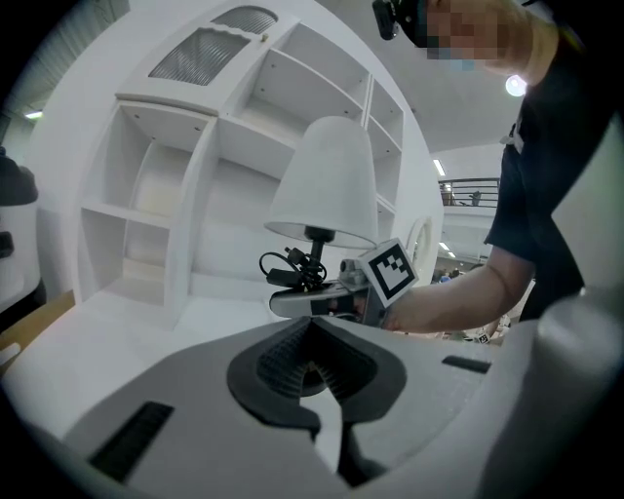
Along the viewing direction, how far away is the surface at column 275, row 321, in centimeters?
45.0
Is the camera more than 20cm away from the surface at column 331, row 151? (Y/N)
N.
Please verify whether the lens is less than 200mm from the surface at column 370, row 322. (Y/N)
Y.
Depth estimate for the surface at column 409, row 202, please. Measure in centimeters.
111.8
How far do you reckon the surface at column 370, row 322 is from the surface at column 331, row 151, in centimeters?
20.7
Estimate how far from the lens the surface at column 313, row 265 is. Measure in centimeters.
21.0
